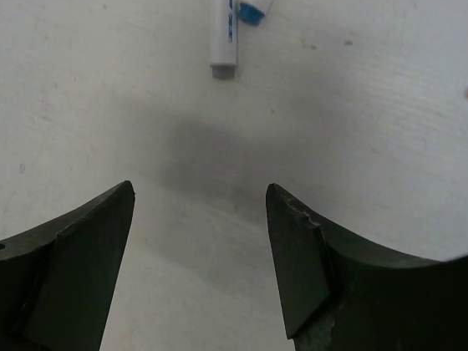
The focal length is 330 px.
Give me the fingertip distance to the white marker pen at pixel column 224, row 49. I need it in cm. -> 7.0
From the camera, how far is the blue pen cap (cm)? -> 14.8
How far is the blue pen cap displaced sideways from the gripper fingers (cm)? Positive means right. -> +2.3
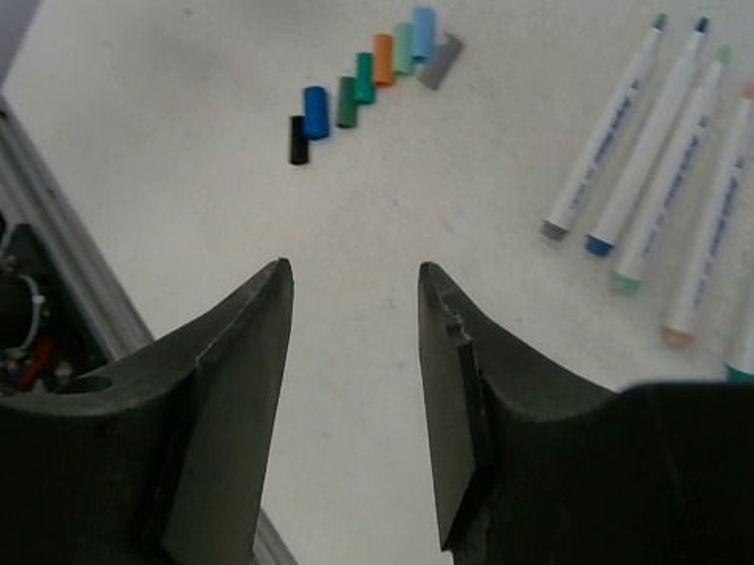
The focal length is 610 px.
Give me the fingertip distance to the white pen at pixel column 598, row 149. I need it in cm. -> 17.0
